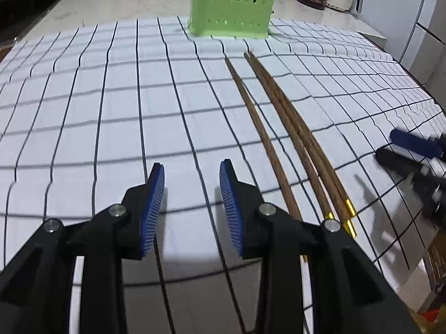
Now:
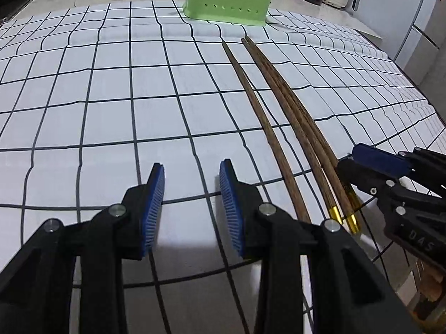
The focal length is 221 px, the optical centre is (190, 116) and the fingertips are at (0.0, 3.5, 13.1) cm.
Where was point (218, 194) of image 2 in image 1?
[219, 203]
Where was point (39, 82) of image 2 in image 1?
[53, 102]
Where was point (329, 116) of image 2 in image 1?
[328, 126]
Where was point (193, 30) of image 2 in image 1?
[197, 47]
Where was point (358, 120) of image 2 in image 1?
[359, 127]
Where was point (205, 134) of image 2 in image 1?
[208, 149]
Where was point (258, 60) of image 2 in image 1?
[259, 74]
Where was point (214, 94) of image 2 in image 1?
[217, 111]
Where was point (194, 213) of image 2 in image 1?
[195, 222]
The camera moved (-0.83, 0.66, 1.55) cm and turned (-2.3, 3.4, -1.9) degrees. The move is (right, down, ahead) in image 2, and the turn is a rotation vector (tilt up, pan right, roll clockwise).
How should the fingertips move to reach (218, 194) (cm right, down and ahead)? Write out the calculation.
Match in image 1: (219, 203)
Lens distortion: small
Without the rotation = (219, 203) rotated by (2.3, -3.4, 1.9) degrees = (203, 193)
Shift in x = 203 − 218 = -15 px
Pixels from centre = 203 − 190 = 13 px
Depth = (focal length × move right − pixels from centre × move ahead) ÷ shift = (221 × (-0.83) − 13 × 1.55) ÷ (-15) = (-183.43 − 20.15) ÷ (-15) = -203.58 ÷ (-15) = 13.6 cm
Right of the camera ≈ 1.8 cm
Down from the camera ≈ 5.1 cm
From the fingertips = (right, down, depth) − fingertips = (1.8, 5.1, 13.6) − (0.0, 3.5, 13.1) = (1.8, 1.6, 0.5) cm
If I closed now, would that point be between the fingertips? maybe
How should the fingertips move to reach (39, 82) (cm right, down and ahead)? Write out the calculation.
Match in image 1: (53, 102)
Lens distortion: too large to triangulate
Estimated depth ≈ 18.1 cm
Right of the camera ≈ -15.2 cm
Down from the camera ≈ -3.4 cm
From the fingertips = (right, down, depth) − fingertips = (-15.2, -3.4, 18.1) − (0.0, 3.5, 13.1) = (-15.2, -6.9, 5.0) cm
If I closed now, would that point be between the fingertips? no
